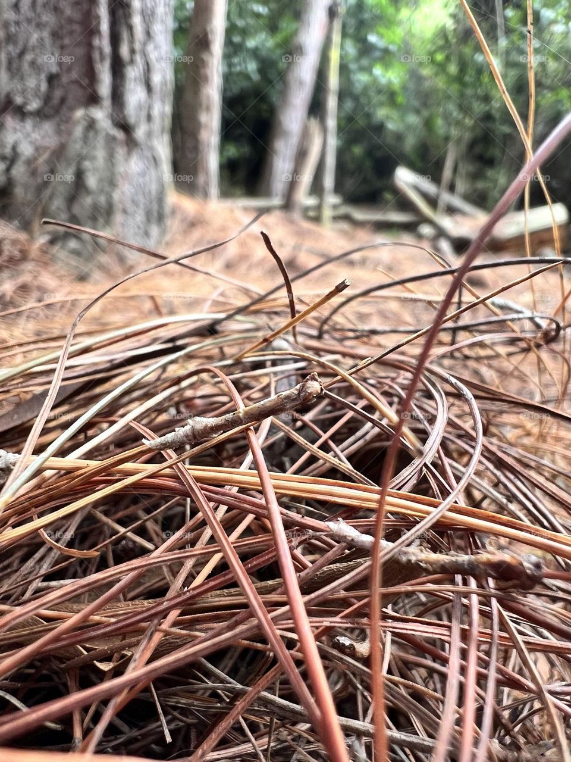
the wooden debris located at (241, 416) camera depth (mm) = 90
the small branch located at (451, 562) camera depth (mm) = 75
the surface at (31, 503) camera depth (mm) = 99
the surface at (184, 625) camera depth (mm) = 90
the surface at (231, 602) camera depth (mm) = 90
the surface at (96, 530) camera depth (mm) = 117
